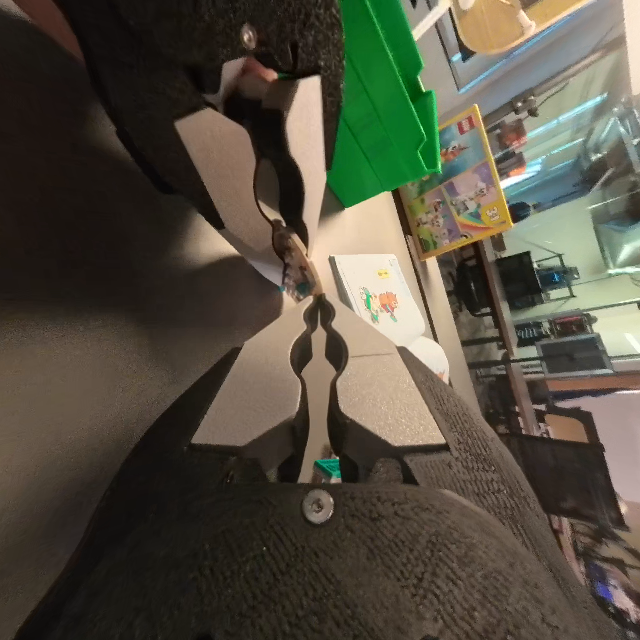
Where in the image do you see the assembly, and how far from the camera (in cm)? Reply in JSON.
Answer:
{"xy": [297, 277], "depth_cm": 15.4}

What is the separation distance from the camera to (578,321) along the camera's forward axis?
490.7 cm

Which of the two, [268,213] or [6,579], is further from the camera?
[268,213]

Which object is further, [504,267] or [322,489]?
[504,267]

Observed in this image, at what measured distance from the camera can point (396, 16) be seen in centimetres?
30.8

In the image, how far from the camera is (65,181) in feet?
0.376

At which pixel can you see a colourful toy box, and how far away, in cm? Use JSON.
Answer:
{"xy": [461, 183], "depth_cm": 43.3}

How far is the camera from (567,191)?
16.180 feet

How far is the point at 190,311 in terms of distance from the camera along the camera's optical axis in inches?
5.64

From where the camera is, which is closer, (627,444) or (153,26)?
(153,26)

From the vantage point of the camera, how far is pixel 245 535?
0.046m

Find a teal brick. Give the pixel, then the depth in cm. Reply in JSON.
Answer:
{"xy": [327, 468], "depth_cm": 16.7}

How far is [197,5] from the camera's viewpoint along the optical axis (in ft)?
0.238

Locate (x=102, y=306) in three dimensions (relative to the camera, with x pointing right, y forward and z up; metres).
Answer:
(-0.093, 0.115, 0.006)

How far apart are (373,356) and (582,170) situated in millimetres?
7206

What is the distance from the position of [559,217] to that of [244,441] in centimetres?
694.0

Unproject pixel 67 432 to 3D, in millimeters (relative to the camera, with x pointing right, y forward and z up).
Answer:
(-92, 98, -41)

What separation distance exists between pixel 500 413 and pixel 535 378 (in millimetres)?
792

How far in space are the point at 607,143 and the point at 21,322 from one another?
23.965ft

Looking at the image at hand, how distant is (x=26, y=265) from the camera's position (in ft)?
0.328
